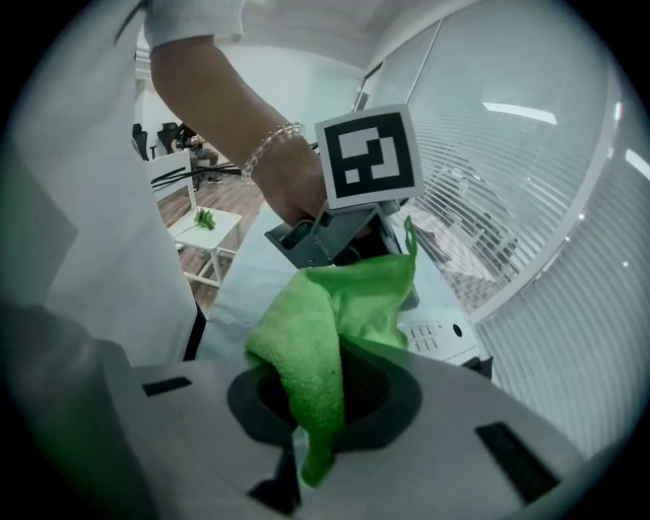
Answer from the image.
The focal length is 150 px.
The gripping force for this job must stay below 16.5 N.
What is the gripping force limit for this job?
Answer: The gripping force limit is 16.5 N.
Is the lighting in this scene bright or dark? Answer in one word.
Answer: Bright
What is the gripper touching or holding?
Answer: a green cloth
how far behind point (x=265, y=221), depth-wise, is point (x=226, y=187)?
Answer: Around 186.7 cm.
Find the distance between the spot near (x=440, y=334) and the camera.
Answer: Around 15.8 cm.
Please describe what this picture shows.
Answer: A wide-angle view shows a person's arm with a bracelet reaching toward a device with a black-and-white square marker, with a green cloth in front of it and a white chair in the background.
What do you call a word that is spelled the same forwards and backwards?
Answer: It is called a palindrome.
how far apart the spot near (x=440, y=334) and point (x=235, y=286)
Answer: Around 29.5 cm.
